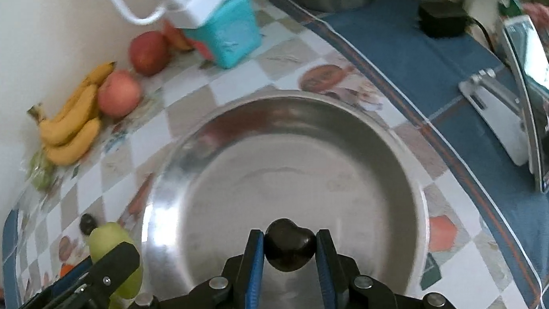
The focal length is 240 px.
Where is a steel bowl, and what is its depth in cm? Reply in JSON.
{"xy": [300, 156], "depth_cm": 21.7}
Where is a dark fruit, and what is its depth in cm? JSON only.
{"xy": [289, 244], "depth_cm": 11.3}
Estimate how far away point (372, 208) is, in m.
0.185
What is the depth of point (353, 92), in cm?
23.3
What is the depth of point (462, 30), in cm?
22.8
